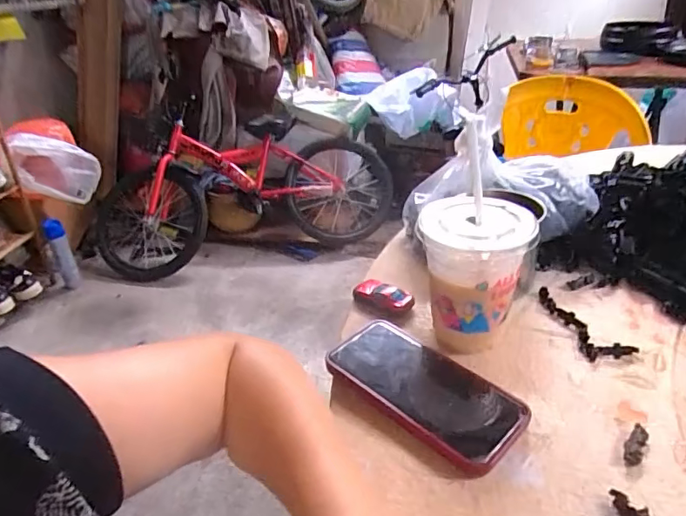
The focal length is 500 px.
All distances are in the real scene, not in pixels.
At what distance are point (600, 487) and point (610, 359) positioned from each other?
13.1cm

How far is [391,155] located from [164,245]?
1.120 meters

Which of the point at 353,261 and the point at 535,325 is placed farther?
the point at 353,261

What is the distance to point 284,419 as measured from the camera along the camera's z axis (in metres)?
0.311

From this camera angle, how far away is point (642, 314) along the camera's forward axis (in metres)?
0.476

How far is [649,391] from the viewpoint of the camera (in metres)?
0.399

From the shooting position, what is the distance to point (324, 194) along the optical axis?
2007 mm

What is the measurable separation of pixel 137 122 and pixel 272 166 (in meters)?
0.577

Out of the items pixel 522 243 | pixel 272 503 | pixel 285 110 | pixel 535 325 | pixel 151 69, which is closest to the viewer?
pixel 522 243

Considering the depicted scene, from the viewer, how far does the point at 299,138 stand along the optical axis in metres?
2.166

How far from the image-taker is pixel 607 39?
1.983m

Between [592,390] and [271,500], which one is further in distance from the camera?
[271,500]

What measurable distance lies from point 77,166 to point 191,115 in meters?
0.488

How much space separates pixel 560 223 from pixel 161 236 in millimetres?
1739

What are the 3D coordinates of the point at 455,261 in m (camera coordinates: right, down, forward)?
(0.088, 0.002, 0.390)

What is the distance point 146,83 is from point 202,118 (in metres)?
0.269

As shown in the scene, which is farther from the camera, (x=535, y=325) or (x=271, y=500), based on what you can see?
(x=271, y=500)

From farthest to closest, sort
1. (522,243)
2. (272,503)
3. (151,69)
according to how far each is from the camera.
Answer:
(151,69)
(272,503)
(522,243)

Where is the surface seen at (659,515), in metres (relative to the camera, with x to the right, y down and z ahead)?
(0.198, 0.161, 0.311)

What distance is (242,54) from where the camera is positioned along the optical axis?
1.964 m

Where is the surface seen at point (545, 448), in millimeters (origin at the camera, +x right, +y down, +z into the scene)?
(147, 138, 360)

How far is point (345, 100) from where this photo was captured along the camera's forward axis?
2046 millimetres

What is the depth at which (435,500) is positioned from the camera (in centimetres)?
32.9
